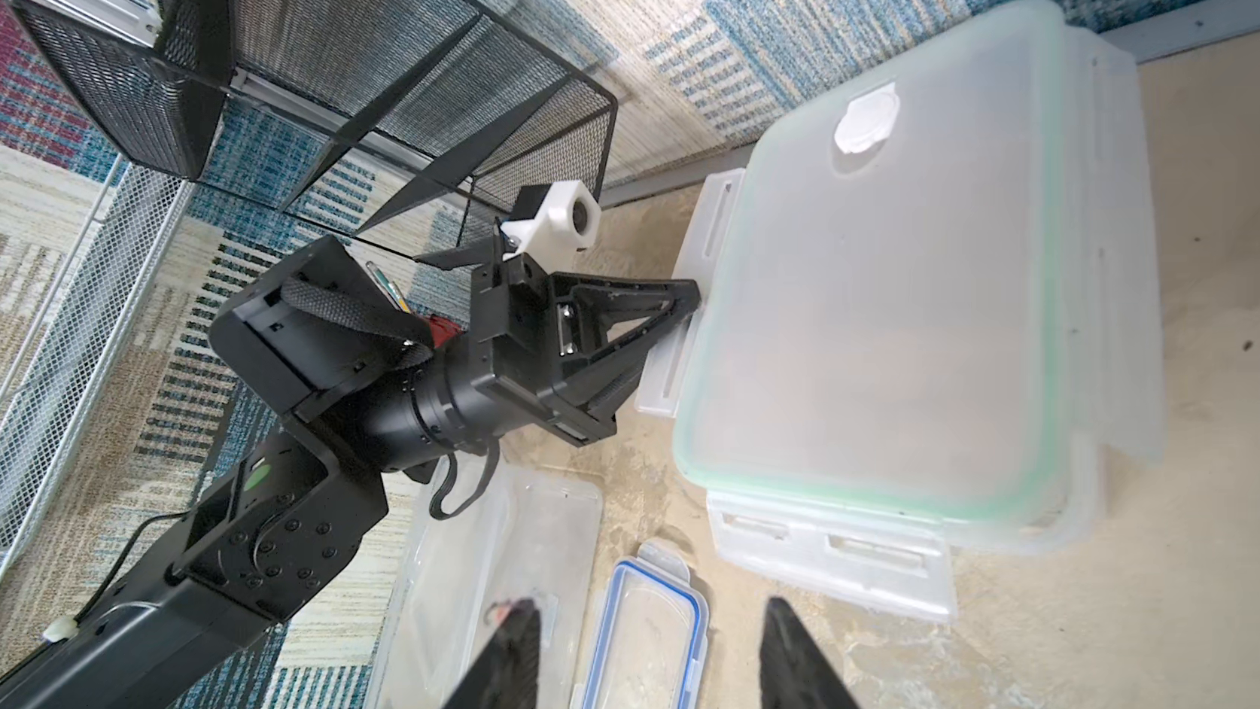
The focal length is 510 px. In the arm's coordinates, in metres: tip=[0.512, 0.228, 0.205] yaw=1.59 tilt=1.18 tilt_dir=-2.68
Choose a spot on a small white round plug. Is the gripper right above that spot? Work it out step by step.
Small white round plug: at (864, 121)
Going straight down, the gripper lands at: (990, 646)
Gap right in the picture ≈ 0.031 m (measured in the arm's xy plane; from this camera angle, the point appears left of the landing spot)
Gap up in the picture ≈ 0.194 m
Picture right, in the arm's axes = (cos(yaw), sin(yaw)) = (cos(1.59), sin(1.59)) = (-0.019, 1.000)
Picture up, in the arm's axes = (-sin(yaw), cos(yaw)) = (-1.000, -0.019)
Move = gap right * picture right + gap up * picture up = 0.031 * (-0.019, 1.000) + 0.194 * (-1.000, -0.019) = (-0.195, 0.027) m
New position = tip + move = (0.512, 0.228) + (-0.195, 0.027) = (0.317, 0.255) m
Length of the move = sqrt((-0.195)^2 + 0.027^2) = 0.197 m
Lined up (within 0.02 m)? 0.197 >= 0.02, so no
